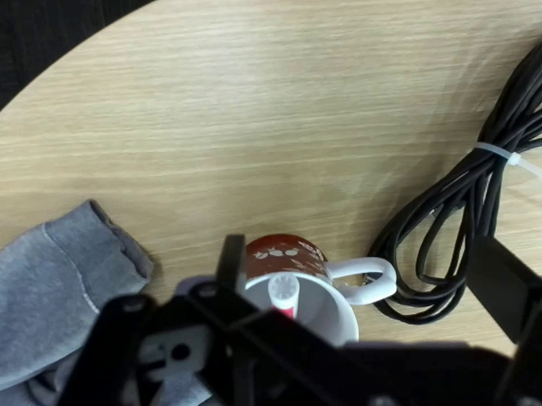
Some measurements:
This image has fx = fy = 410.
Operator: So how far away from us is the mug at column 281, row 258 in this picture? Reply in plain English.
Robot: Its depth is about 0.287 m.
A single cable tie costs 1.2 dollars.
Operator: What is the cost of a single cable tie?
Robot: A single cable tie costs 1.2 dollars.
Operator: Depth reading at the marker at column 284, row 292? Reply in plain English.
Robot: The camera is 0.258 m from the marker at column 284, row 292.
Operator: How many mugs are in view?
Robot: One
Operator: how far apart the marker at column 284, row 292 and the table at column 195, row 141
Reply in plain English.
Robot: About 0.144 m apart.
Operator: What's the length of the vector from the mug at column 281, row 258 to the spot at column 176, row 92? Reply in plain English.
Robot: I'd say 0.152 m.
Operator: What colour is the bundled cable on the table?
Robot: Black
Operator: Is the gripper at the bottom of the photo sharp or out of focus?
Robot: The gripper at the bottom looks dark and out of focus.
